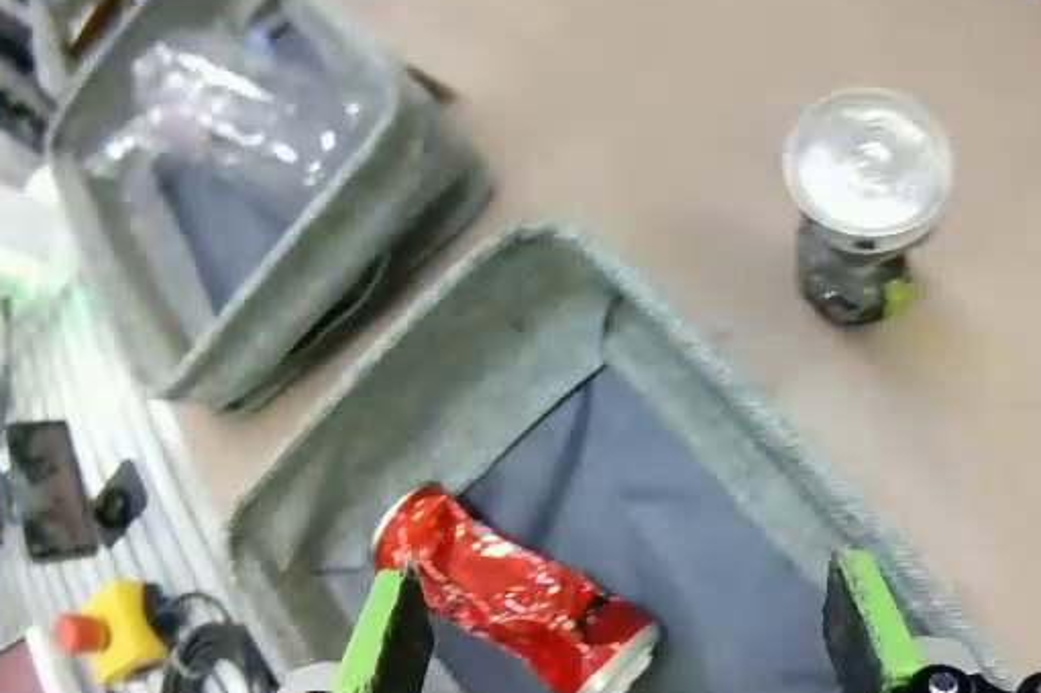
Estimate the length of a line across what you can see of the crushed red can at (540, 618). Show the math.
Real size ~ 12.9 cm
Opposite edges: (380, 521), (638, 678)
Size in the image = sqrt((638 - 380)**2 + (678 - 521)**2) = 302 px
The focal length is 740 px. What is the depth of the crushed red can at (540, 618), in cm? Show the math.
Distance from the camera = focal length * real size / size in the image = 740 * 12.9 / 302 = 31.6 cm
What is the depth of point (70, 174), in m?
0.41
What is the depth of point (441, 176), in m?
0.37
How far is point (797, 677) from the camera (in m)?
0.30
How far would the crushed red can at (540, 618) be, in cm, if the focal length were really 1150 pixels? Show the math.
Distance from the camera = focal length * real size / size in the image = 1150 * 12.9 / 302 = 49.1 cm
